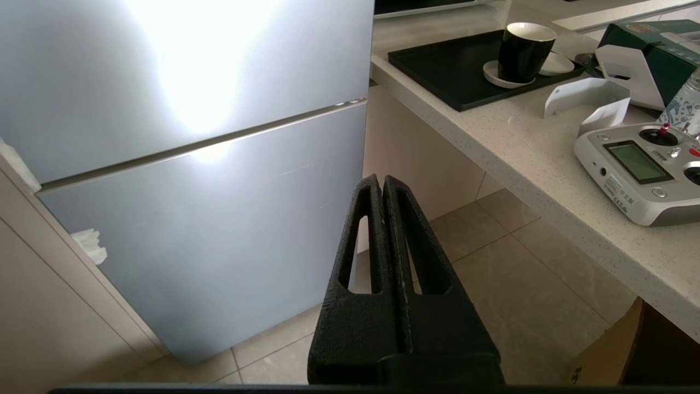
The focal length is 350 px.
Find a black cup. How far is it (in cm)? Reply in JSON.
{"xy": [528, 37], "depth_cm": 66.4}
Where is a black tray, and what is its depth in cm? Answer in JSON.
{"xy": [443, 64], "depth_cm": 75.4}
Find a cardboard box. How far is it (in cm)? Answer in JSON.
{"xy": [645, 353], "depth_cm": 82.3}
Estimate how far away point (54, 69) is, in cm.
45.9
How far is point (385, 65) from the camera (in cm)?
74.4
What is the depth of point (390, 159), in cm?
106.9
